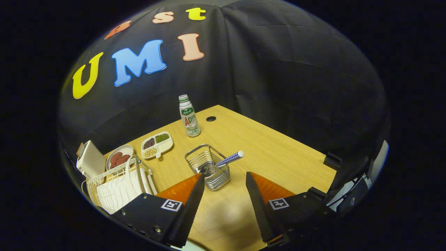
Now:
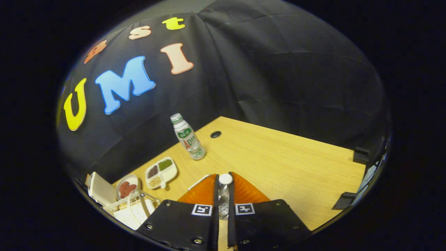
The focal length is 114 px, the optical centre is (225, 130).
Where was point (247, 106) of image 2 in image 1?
[244, 100]
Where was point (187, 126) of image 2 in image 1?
[191, 106]
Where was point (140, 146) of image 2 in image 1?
[140, 120]
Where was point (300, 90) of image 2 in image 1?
[294, 95]
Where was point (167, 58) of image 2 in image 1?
[182, 45]
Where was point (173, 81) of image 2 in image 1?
[182, 66]
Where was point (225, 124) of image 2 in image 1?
[221, 112]
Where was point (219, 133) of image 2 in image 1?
[214, 118]
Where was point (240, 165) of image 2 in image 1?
[228, 145]
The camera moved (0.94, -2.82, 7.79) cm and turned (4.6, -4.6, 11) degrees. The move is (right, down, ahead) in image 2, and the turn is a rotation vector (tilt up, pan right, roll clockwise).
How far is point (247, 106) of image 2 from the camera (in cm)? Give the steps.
Same point in image 1: (244, 100)
Lens distortion: too large to triangulate
Depth ≈ 83.2 cm
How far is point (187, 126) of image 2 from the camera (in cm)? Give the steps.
Same point in image 1: (191, 106)
Lens distortion: too large to triangulate
Depth ≈ 33.0 cm
